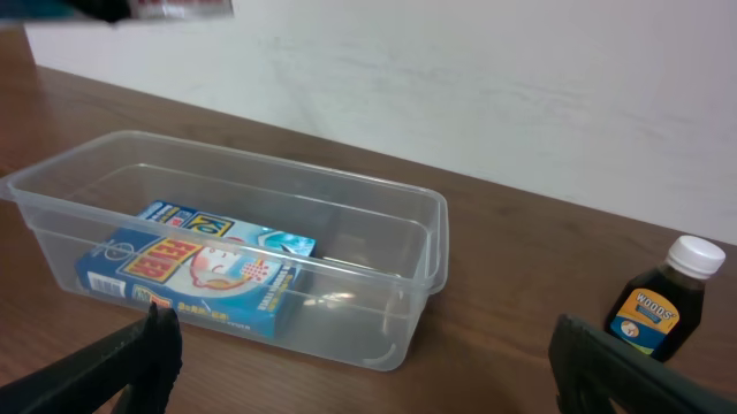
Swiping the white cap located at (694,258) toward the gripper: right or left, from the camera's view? left
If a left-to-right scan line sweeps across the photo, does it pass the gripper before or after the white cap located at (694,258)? before
